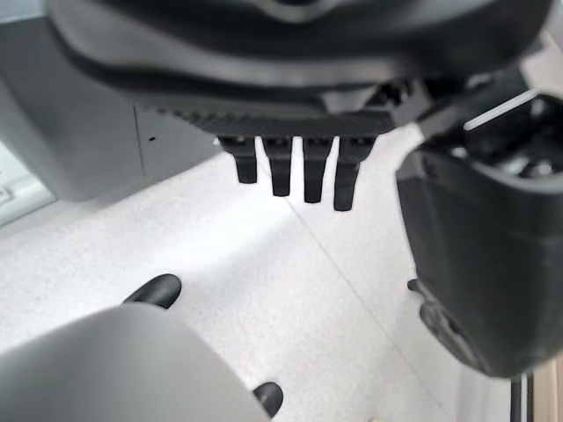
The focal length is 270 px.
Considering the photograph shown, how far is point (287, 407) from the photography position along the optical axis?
22.04 inches

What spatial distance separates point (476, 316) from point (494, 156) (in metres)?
0.045

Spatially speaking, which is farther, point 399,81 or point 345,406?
point 345,406

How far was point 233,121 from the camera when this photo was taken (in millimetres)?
75

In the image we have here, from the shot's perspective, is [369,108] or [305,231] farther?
[305,231]

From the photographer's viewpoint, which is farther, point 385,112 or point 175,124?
point 175,124

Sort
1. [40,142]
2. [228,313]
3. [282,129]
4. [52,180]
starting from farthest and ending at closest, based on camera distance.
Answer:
[228,313], [52,180], [40,142], [282,129]

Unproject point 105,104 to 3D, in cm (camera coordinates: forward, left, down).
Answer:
(29.5, 20.8, -12.6)

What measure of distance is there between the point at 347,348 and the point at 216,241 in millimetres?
413

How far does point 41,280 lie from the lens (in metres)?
0.446

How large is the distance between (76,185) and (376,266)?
2.322ft

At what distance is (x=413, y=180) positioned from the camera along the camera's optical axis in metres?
0.075

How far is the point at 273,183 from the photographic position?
14.5cm

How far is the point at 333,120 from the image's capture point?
7.4 centimetres

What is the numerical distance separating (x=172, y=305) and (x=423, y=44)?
57.9 cm

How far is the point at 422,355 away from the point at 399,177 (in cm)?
85.4

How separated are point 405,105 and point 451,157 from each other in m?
0.017

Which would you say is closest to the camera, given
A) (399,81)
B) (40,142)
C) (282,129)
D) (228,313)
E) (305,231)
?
(399,81)

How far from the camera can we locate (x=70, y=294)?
458 millimetres

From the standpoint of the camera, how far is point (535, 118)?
55mm

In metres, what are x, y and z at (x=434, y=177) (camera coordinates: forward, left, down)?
(0.069, -0.036, -0.011)

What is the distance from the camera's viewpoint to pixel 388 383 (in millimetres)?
681

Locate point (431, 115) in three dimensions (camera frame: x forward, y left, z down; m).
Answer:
(0.065, -0.033, -0.025)
